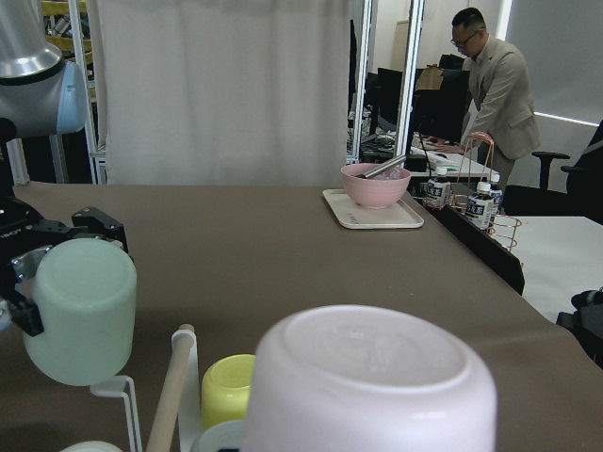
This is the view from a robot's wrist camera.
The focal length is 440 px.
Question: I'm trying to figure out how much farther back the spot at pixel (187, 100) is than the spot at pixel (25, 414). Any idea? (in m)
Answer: 1.37

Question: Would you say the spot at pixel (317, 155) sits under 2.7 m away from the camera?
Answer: yes

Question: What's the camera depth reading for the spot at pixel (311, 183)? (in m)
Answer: 2.05

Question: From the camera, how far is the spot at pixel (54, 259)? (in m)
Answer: 0.29

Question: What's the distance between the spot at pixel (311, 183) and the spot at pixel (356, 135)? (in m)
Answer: 0.30

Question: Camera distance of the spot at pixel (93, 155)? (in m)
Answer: 1.92

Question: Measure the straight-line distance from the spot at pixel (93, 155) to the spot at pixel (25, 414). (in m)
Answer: 1.63

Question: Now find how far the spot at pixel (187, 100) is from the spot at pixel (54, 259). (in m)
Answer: 1.70

